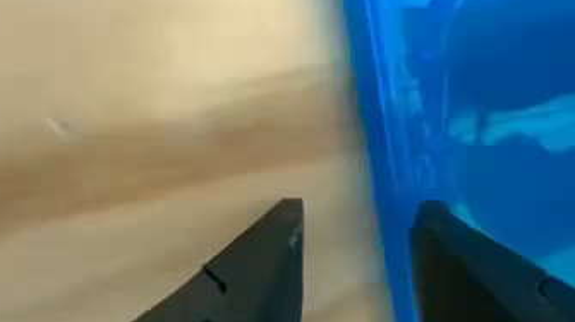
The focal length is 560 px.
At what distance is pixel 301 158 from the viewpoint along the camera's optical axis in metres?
0.113

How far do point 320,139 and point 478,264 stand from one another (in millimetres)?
45

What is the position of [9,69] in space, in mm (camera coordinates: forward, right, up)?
(93, -46, 15)

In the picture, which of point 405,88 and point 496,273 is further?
point 405,88

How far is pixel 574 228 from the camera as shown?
0.139 metres

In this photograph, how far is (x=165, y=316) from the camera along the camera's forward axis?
6.5 cm

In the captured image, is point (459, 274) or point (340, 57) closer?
point (459, 274)

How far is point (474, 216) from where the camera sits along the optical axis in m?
0.127

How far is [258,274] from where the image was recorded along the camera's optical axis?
0.248ft

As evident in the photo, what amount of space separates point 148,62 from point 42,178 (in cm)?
2.7

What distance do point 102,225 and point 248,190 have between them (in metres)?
0.028

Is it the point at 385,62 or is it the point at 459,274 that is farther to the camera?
the point at 385,62

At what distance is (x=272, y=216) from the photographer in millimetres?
98

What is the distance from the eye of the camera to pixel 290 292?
0.087m

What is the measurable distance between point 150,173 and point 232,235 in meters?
0.021

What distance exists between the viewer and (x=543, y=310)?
0.213 feet

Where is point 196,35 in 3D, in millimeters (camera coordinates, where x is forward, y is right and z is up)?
(101, -17, 23)

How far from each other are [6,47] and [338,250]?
0.245 ft

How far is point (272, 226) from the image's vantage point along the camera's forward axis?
0.094 meters

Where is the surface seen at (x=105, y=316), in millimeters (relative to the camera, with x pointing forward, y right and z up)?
(104, -33, -28)

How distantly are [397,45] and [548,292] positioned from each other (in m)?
0.060
